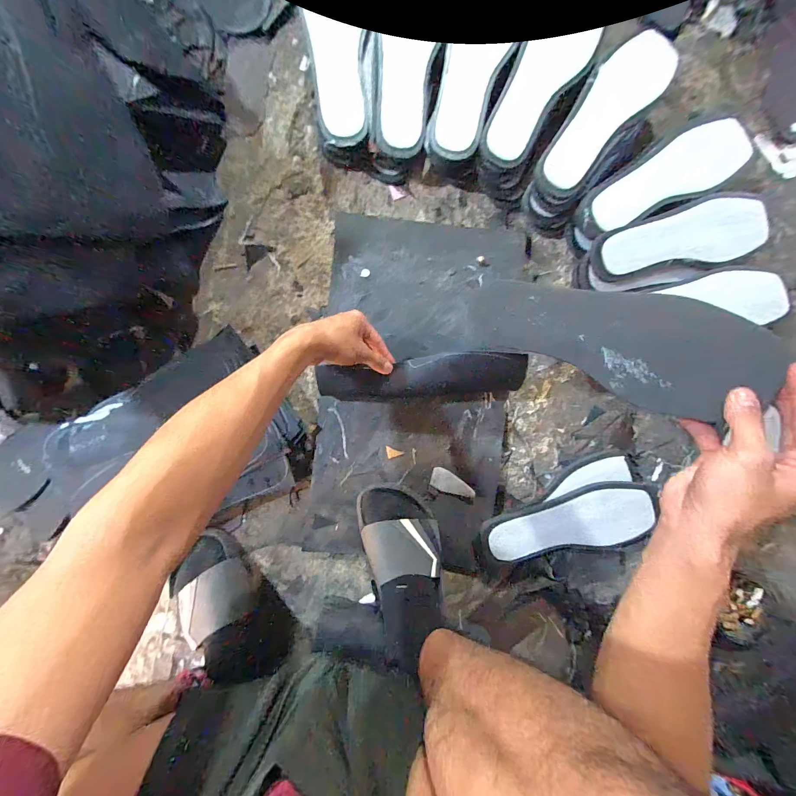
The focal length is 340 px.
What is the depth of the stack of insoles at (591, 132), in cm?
50.1
